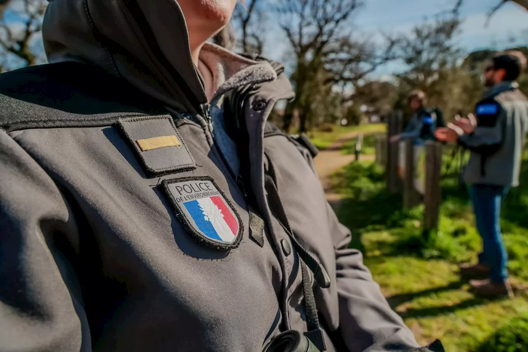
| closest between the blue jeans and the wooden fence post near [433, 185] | the blue jeans |
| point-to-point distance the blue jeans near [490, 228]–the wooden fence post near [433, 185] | 3 feet |
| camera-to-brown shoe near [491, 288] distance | 12 feet |
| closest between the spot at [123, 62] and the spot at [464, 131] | the spot at [123, 62] |
